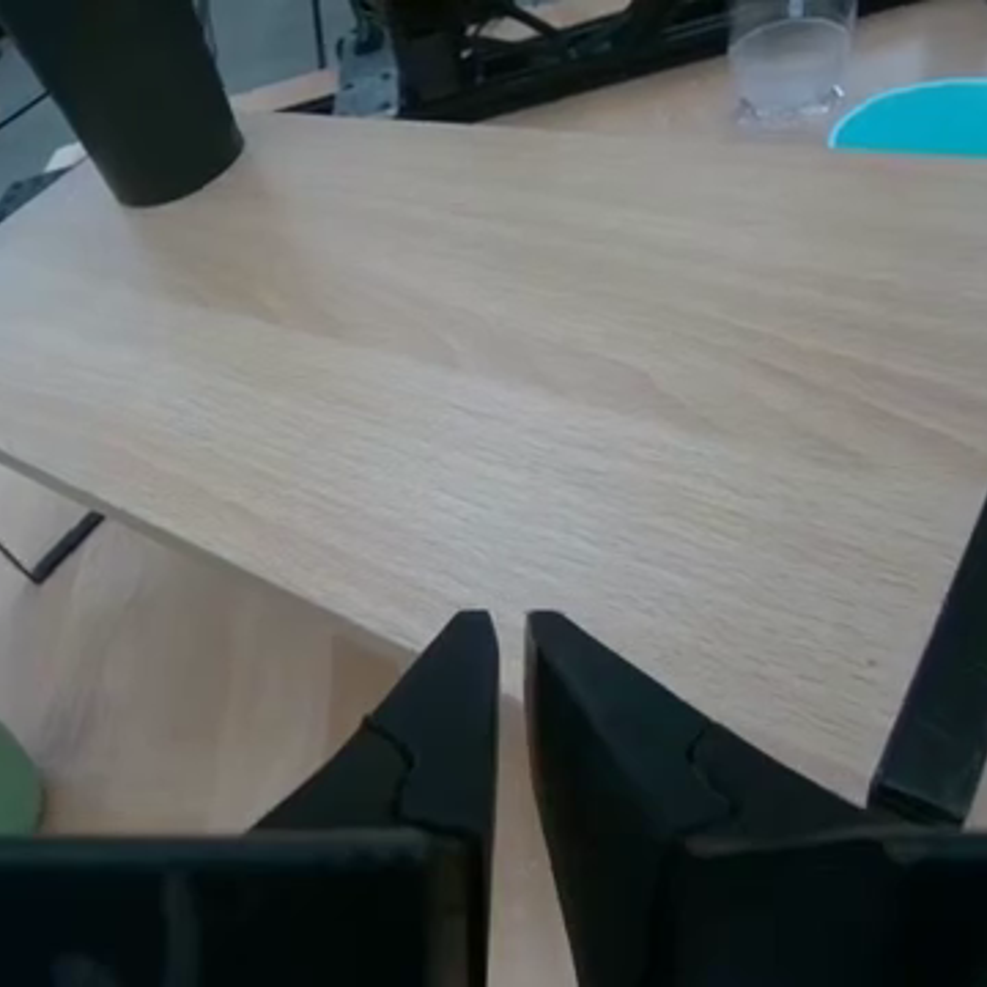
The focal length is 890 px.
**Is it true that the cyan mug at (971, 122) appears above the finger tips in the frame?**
Yes.

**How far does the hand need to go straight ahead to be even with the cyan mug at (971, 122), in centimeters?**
29.9 cm.

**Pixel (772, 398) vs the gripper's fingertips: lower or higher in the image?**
Higher.

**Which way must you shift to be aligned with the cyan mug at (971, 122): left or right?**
Right.

